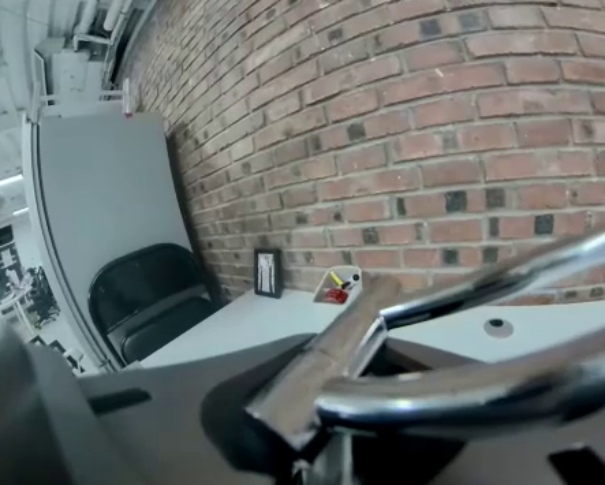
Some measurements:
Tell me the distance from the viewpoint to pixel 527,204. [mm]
240 millimeters.
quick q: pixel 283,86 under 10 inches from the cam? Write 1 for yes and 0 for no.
0
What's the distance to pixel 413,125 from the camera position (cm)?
32.3 centimeters.
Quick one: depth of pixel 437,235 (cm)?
36.6 centimeters.
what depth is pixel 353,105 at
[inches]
14.8 inches.
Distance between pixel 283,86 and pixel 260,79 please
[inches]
3.7 inches.
